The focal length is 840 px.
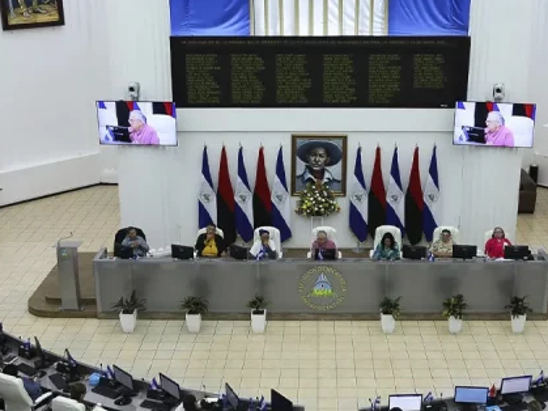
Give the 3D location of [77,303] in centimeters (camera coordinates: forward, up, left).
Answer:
(1482, -170, 340)

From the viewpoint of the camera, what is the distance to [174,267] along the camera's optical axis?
14502 millimetres

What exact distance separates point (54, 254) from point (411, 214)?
7.39 metres

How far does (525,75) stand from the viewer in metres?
15.7

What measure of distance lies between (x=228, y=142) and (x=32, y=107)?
264 inches

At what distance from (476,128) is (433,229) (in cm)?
230

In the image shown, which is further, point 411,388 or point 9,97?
point 9,97

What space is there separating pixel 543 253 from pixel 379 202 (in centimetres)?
367

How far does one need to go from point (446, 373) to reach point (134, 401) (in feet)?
15.8

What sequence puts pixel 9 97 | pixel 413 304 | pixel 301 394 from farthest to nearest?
pixel 9 97, pixel 413 304, pixel 301 394

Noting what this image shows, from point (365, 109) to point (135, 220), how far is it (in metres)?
5.08

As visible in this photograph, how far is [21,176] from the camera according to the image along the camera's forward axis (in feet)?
69.0

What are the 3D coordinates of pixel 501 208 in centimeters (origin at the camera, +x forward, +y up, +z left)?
(1650, -6, -453)

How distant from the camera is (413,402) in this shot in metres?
10.1

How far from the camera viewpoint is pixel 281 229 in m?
17.2

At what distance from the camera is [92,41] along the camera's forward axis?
21.6 metres

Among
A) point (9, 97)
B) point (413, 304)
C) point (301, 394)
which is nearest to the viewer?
point (301, 394)

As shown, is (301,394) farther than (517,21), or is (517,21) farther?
(517,21)

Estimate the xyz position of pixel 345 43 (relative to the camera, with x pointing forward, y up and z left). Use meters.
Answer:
(15.78, 3.03, -1.35)

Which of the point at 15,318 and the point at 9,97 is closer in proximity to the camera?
the point at 15,318

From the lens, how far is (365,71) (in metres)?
16.0

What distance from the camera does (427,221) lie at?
662 inches

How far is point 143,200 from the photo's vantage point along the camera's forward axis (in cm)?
1684
